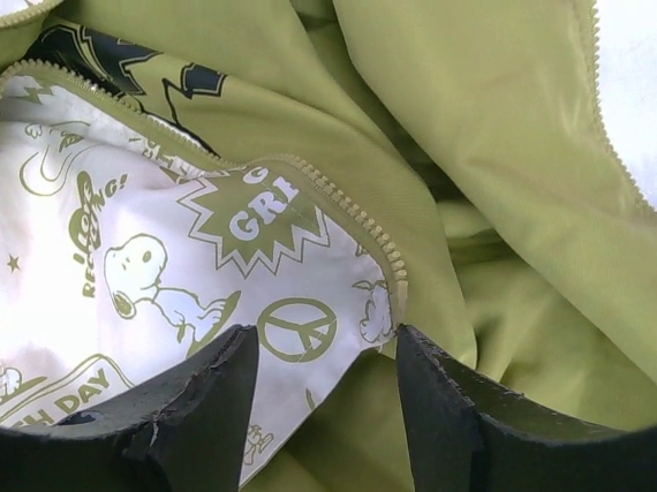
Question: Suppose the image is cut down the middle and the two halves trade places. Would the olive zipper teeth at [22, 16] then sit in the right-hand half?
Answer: yes

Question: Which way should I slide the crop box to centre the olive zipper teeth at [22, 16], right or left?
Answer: left

